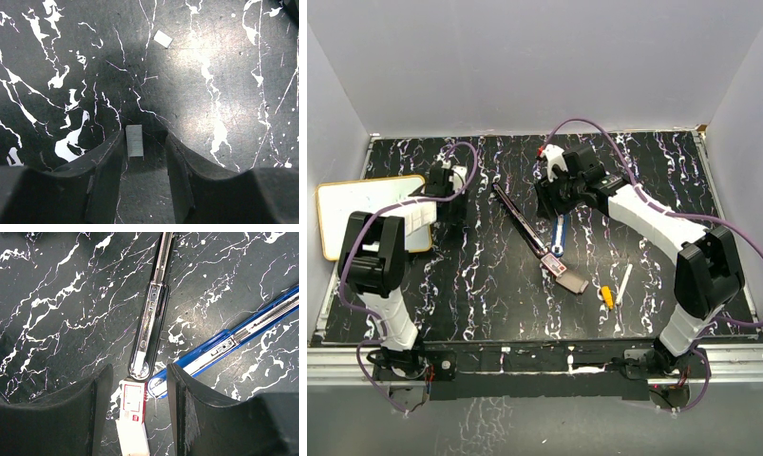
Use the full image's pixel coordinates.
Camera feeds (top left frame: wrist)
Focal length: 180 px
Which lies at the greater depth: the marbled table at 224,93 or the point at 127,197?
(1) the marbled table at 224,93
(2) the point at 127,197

(2)

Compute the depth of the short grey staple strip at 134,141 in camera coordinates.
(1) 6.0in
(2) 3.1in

(1)

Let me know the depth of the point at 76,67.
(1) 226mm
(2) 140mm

(2)

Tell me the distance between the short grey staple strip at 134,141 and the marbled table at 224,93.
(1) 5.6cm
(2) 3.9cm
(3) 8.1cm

(3)

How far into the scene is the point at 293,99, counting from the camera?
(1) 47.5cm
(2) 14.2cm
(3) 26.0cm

(2)

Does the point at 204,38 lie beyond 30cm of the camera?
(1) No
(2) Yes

(1)

